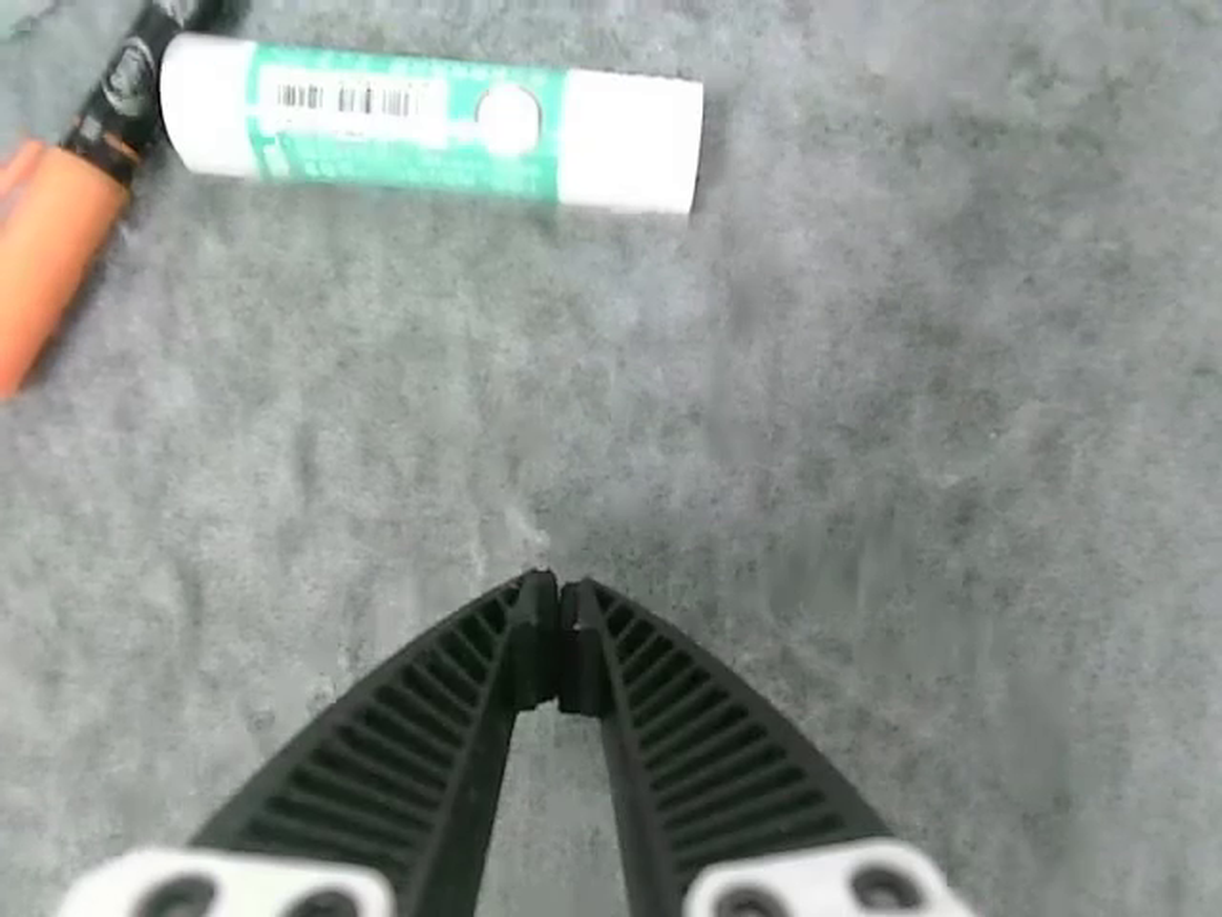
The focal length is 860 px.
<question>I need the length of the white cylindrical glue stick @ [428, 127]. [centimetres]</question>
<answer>7.9 cm</answer>
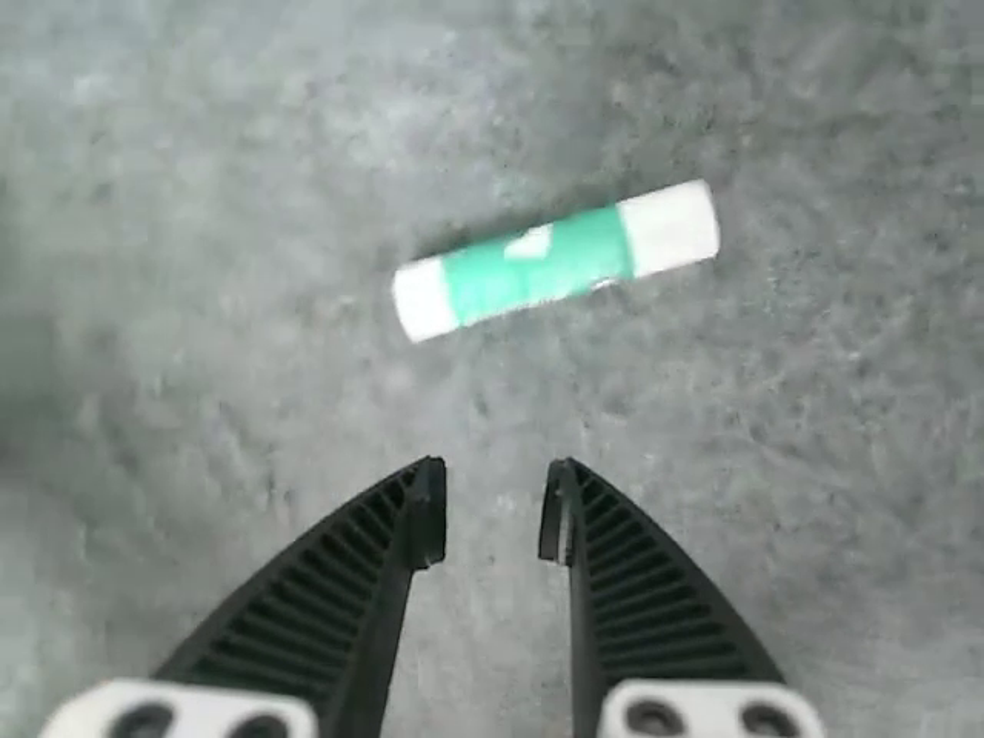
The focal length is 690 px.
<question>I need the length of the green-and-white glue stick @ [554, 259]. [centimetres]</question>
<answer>8.4 cm</answer>
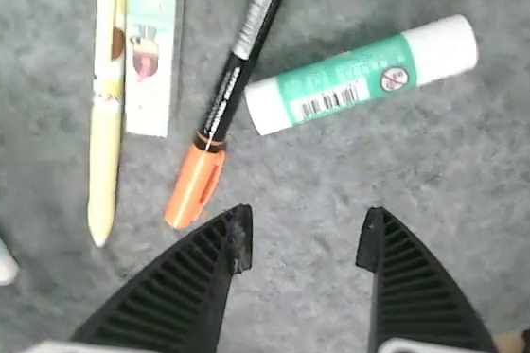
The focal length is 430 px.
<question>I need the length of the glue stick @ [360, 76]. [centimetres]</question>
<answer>8.1 cm</answer>
